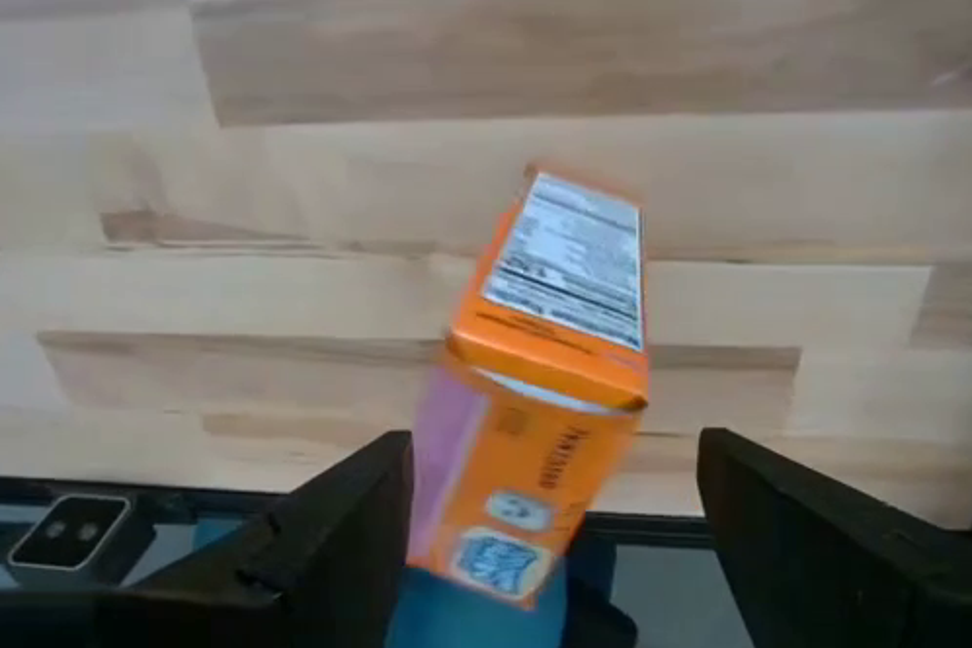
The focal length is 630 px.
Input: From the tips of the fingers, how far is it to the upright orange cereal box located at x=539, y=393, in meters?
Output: I'd put it at 0.016 m.
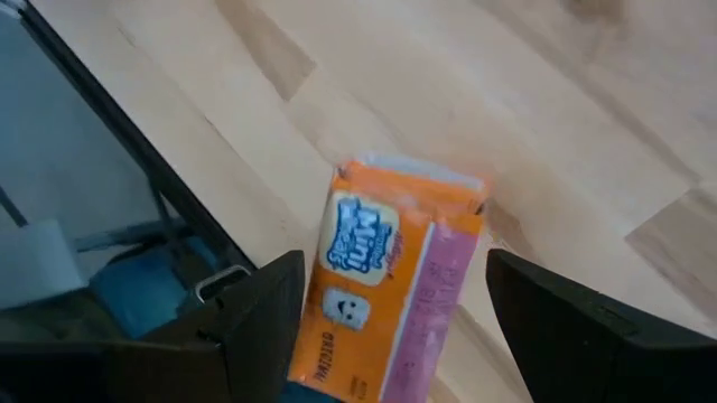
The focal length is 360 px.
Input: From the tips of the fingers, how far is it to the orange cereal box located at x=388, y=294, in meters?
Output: I'd put it at 0.014 m.
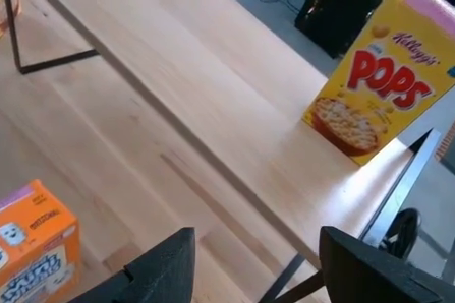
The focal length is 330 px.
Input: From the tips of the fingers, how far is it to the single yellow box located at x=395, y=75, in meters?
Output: I'd put it at 0.197 m.
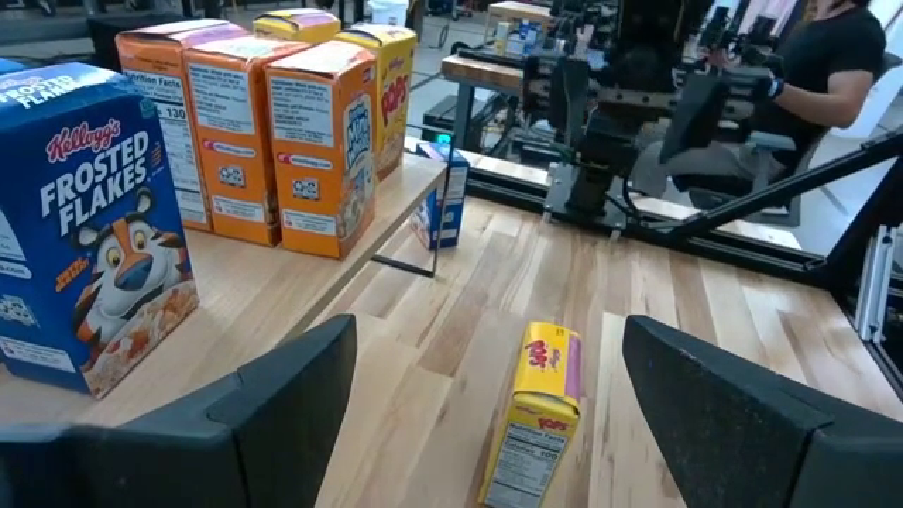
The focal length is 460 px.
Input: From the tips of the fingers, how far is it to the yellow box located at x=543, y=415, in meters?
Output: I'd put it at 0.180 m.
